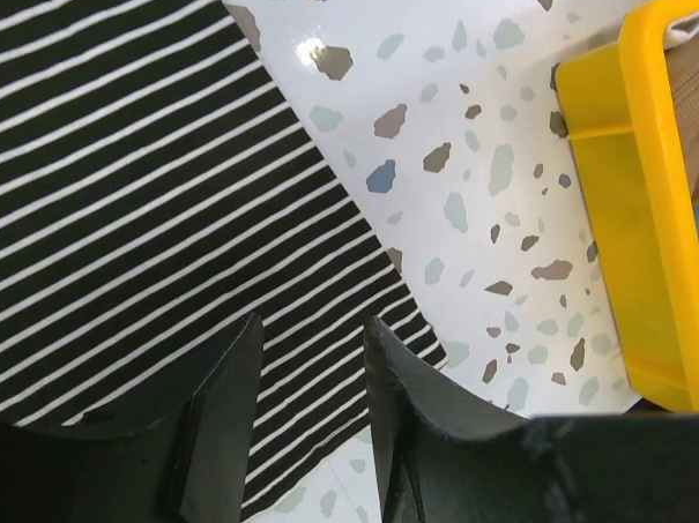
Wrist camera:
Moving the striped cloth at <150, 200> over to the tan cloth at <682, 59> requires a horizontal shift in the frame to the right.
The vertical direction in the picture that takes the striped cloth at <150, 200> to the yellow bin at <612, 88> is up.
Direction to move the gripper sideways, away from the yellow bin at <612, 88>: left.
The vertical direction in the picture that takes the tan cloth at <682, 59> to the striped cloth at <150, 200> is down.
